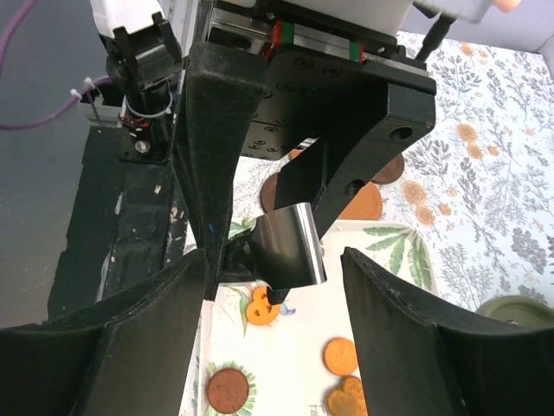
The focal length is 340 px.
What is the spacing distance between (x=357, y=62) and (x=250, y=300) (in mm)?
349

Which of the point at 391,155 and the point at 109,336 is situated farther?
the point at 391,155

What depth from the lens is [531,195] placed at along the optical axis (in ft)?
1.86

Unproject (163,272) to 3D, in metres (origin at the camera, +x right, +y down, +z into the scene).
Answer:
(-0.038, 0.020, 0.112)

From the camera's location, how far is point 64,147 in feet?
1.52

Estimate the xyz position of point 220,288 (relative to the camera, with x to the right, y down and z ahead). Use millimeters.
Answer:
(-70, 93, 417)

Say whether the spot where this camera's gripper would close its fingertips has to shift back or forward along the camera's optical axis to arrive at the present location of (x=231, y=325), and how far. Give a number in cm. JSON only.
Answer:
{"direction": "forward", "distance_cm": 25.1}

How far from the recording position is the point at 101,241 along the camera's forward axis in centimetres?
42.1

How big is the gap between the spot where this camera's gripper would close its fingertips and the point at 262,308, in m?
0.28

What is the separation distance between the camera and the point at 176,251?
43.6 cm

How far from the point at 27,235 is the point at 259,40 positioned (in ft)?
1.42

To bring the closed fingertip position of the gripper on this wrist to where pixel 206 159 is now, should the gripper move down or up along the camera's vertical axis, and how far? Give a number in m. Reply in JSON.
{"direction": "up", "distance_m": 0.038}

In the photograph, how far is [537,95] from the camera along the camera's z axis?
2.222 ft

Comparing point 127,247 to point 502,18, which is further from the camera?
point 502,18

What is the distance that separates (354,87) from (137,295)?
0.10m

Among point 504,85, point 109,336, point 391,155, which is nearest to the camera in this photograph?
point 109,336

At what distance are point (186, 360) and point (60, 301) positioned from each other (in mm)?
351

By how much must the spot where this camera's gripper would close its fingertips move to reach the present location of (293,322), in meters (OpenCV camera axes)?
(0.021, 0.115, 0.263)

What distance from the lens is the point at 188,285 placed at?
11.6cm

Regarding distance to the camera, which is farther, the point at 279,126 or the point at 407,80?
the point at 279,126

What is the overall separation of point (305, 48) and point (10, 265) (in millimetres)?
445

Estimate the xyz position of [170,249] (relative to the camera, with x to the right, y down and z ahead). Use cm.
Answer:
(-13.7, 4.8, 43.6)

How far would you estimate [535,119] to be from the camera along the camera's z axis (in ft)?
2.12

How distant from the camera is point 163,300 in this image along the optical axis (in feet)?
0.30

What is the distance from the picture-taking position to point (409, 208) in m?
0.52

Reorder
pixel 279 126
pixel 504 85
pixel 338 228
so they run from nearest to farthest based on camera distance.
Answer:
pixel 279 126, pixel 338 228, pixel 504 85

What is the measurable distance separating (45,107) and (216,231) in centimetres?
48.4
